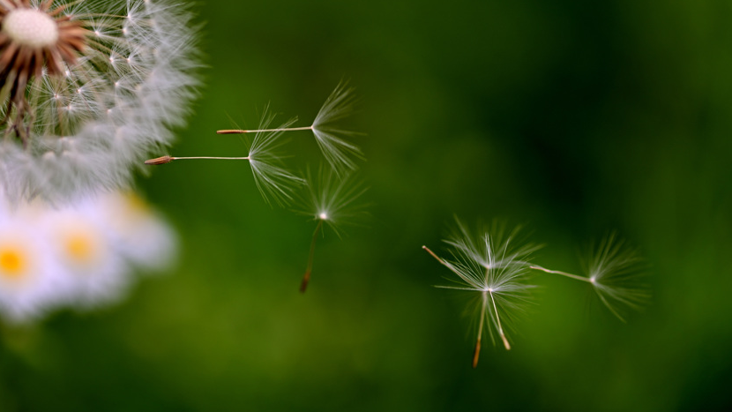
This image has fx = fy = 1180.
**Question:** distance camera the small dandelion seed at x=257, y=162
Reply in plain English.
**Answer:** About 5.6 in from the camera.

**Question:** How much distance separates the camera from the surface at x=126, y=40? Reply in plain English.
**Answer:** 5.8 in.

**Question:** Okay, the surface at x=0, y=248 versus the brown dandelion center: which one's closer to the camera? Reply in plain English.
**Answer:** Looks like the brown dandelion center.

